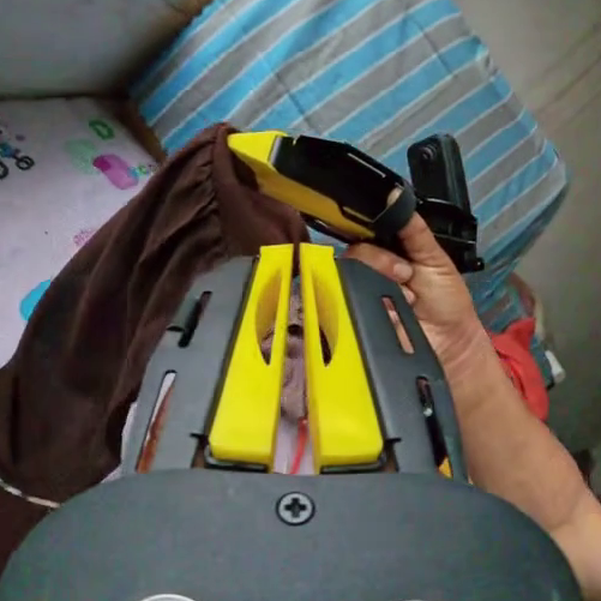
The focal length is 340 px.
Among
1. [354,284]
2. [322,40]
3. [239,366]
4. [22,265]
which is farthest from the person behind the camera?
[322,40]

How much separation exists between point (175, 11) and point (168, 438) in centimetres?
113.8

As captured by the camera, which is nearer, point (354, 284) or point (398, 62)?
point (354, 284)

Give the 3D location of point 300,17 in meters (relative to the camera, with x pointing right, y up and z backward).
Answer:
(0.009, 0.778, -0.722)

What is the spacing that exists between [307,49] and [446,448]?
1.009m

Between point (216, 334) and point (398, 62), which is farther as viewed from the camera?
point (398, 62)

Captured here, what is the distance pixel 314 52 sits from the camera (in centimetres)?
77.3

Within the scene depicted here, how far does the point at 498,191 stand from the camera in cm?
93.6

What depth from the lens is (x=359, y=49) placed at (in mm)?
769

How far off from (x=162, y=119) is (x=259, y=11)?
0.440 m

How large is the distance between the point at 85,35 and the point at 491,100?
45.64 inches

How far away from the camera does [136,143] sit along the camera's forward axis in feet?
2.997

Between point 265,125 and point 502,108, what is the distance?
2.422 ft

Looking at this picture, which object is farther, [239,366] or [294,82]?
[294,82]

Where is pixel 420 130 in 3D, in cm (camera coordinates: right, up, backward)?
(35.9, 48.7, -86.8)

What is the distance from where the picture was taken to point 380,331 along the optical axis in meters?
0.090

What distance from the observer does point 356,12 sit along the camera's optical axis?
71.6 centimetres

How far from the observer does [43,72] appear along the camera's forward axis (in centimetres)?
55.0

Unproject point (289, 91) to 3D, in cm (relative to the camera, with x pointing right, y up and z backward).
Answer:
(-2.6, 58.2, -82.7)

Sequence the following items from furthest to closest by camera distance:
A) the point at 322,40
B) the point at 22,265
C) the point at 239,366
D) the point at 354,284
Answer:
the point at 322,40, the point at 22,265, the point at 354,284, the point at 239,366

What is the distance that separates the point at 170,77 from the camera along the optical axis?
823 millimetres

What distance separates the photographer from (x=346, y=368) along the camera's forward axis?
8.2 cm

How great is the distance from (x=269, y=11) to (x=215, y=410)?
1.050 meters
